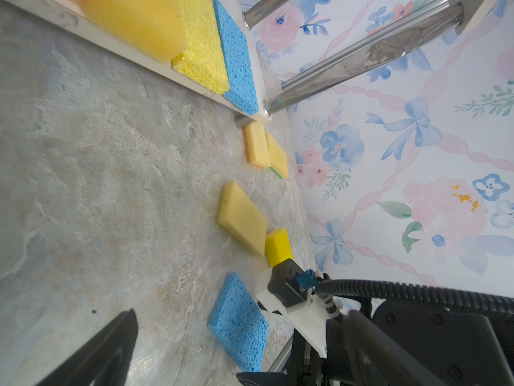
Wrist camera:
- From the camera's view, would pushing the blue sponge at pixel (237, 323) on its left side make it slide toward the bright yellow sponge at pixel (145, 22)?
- No
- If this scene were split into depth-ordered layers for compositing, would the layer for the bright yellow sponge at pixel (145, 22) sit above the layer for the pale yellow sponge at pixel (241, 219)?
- Yes
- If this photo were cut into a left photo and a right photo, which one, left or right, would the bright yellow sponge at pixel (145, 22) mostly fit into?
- Left
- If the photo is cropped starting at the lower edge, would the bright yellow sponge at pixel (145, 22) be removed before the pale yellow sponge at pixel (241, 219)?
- No
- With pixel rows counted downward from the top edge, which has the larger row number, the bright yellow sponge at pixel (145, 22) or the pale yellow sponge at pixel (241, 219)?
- The pale yellow sponge
